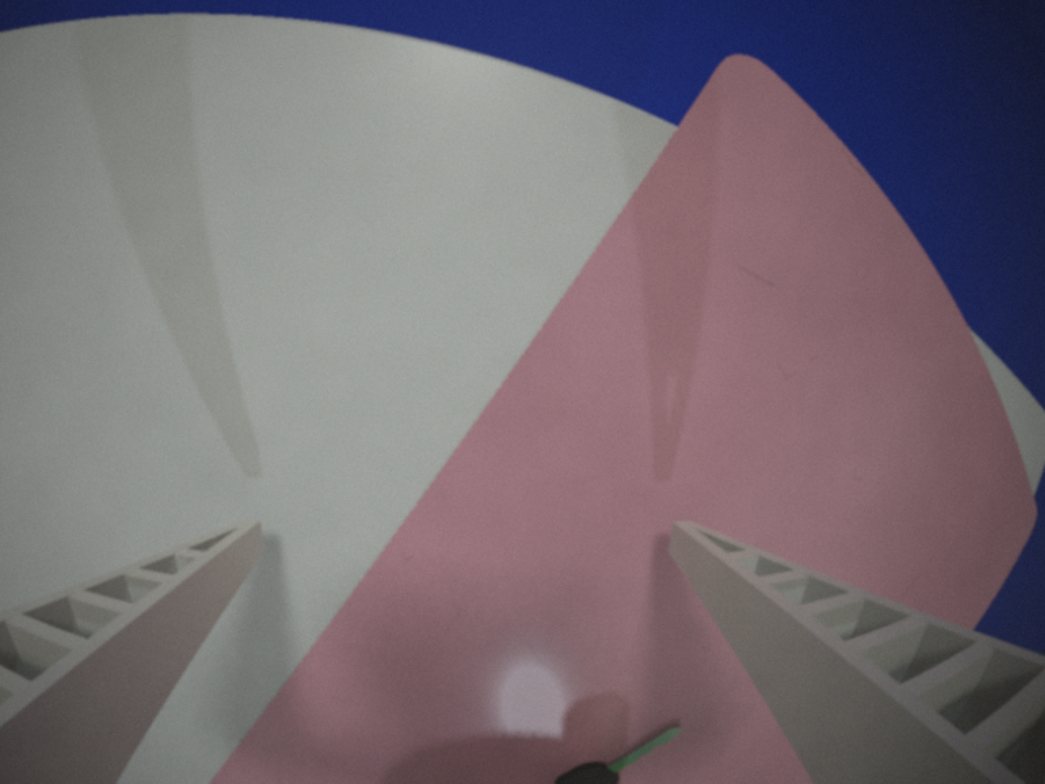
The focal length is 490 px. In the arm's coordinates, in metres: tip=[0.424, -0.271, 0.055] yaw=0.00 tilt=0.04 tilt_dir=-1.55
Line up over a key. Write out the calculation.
Key: pixel (616, 765)
Going straight down, the gripper lands at: (466, 523)
Gap right in the picture ≈ 0.059 m
Gap up in the picture ≈ -0.113 m
Picture right, in the arm's axes = (cos(yaw), sin(yaw)) = (cos(0.00), sin(0.00)) = (1.000, 0.000)
Picture up, in the arm's axes = (-sin(yaw), cos(yaw)) = (0.000, 1.000)
Move = gap right × picture right + gap up × picture up = 0.059 × (1.000, 0.000) + (-0.113) × (0.000, 1.000) = (0.059, -0.113) m
Goal = tip + move = (0.424, -0.271) + (0.059, -0.113) = (0.483, -0.384) m
Distance to move = √(0.059² + (-0.113)²) = 0.127 m
Already lined up (within 0.02 m)? 0.127 ≥ 0.02, so no
